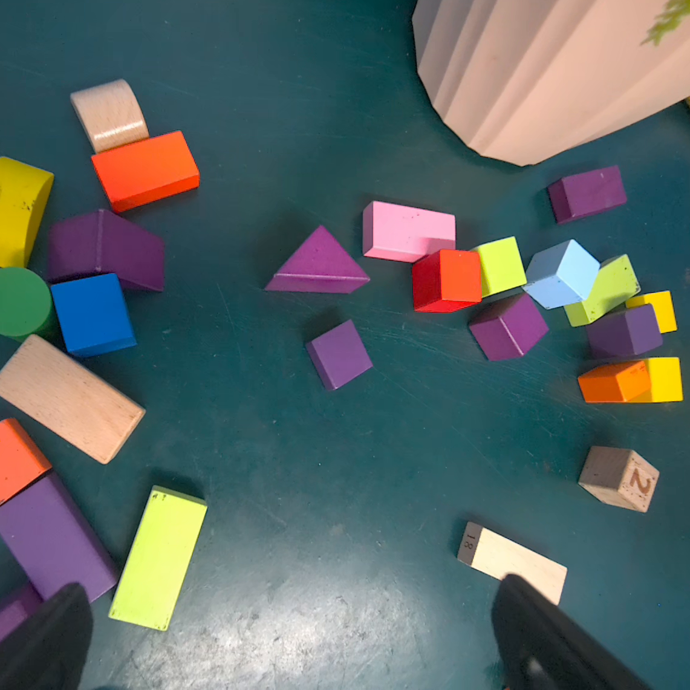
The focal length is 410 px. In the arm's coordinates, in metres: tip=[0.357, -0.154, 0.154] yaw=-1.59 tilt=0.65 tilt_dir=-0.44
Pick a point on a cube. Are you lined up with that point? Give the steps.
Cube: pixel (89, 300)
Where the gripper would land, going straight down: (215, 484)
Offset right in the image ≈ -0.064 m
Offset up in the image ≈ 0.086 m
Image right, in the arm's axes = (cos(yaw), sin(yaw)) = (cos(-1.59), sin(-1.59)) = (-0.019, -1.000)
Image up, in the arm's axes = (-sin(yaw), cos(yaw)) = (1.000, -0.019)
Move = offset right · image right + offset up · image up = -0.064 · (-0.019, -1.000) + 0.086 · (1.000, -0.019) = (0.087, 0.062) m
New position = tip + move = (0.357, -0.154) + (0.087, 0.062) = (0.444, -0.092) m
Length of the move = √(0.087² + 0.062²) = 0.107 m
Lined up (within 0.02 m)? 0.107 ≥ 0.02, so no
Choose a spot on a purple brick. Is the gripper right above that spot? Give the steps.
Purple brick: pixel (52, 542)
Where the gripper would land, going straight down: (215, 484)
Offset right in the image ≈ -0.078 m
Offset up in the image ≈ -0.018 m
Image right, in the arm's axes = (cos(yaw), sin(yaw)) = (cos(-1.59), sin(-1.59)) = (-0.019, -1.000)
Image up, in the arm's axes = (-sin(yaw), cos(yaw)) = (1.000, -0.019)
Move = offset right · image right + offset up · image up = -0.078 · (-0.019, -1.000) + (-0.018) · (1.000, -0.019) = (-0.017, 0.078) m
New position = tip + move = (0.357, -0.154) + (-0.017, 0.078) = (0.340, -0.076) m
Length of the move = √((-0.017)² + 0.078²) = 0.080 m
Lined up (within 0.02 m)? 0.080 ≥ 0.02, so no
